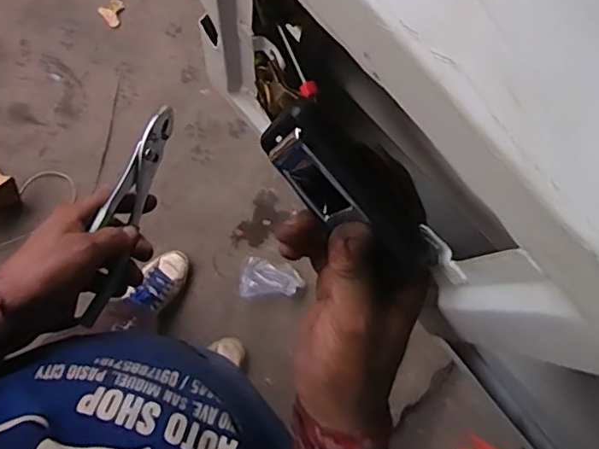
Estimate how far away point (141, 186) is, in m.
0.477
